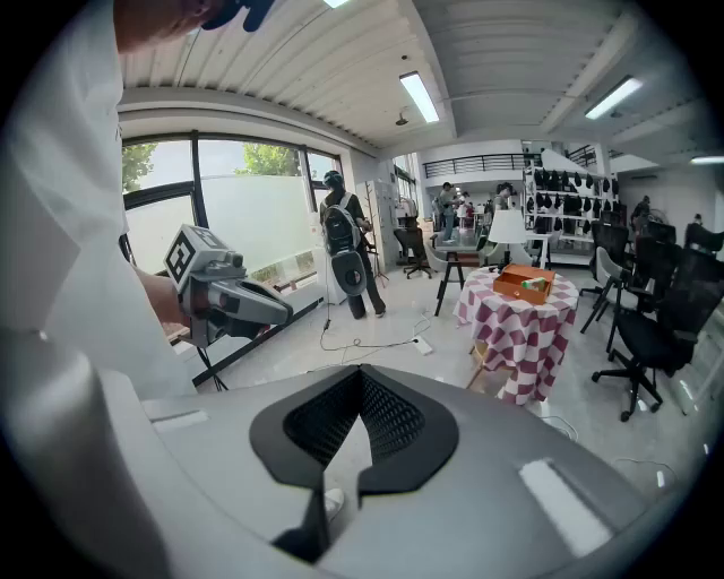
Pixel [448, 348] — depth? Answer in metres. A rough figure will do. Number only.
1.31
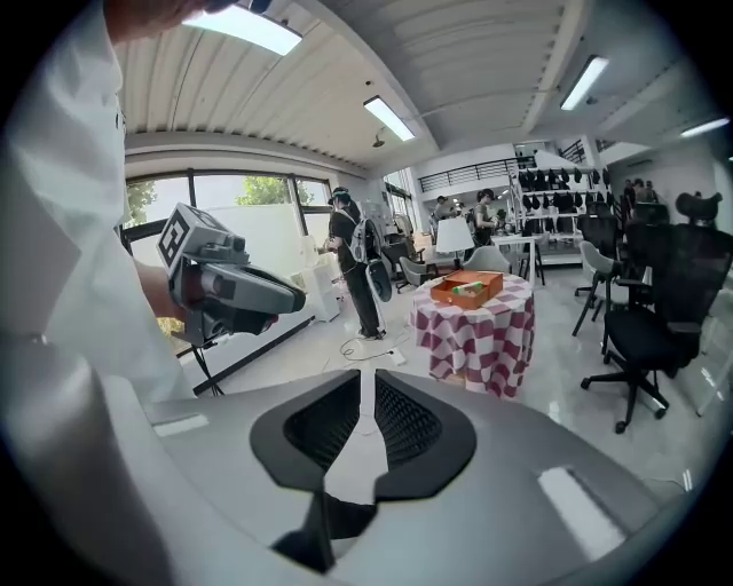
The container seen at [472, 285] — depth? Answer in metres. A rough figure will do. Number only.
0.66
